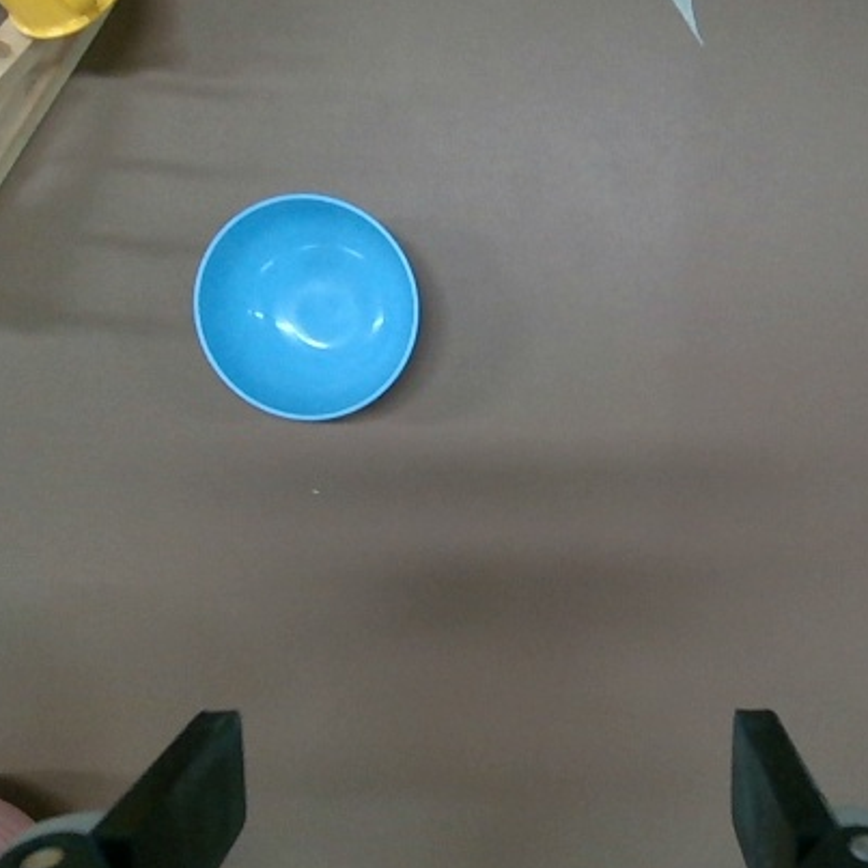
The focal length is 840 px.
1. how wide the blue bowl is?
13.2 cm
